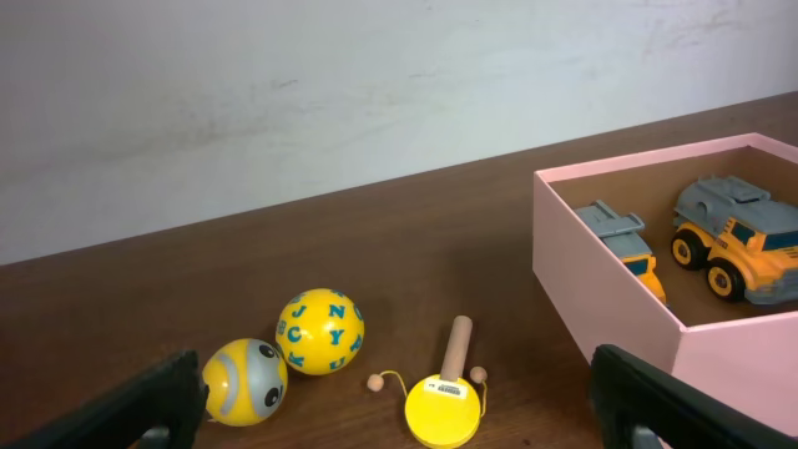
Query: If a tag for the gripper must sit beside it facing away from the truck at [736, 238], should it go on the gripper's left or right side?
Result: Left.
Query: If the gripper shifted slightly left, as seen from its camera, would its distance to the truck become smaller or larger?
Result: Larger.
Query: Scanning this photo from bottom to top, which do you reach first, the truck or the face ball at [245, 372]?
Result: The face ball.
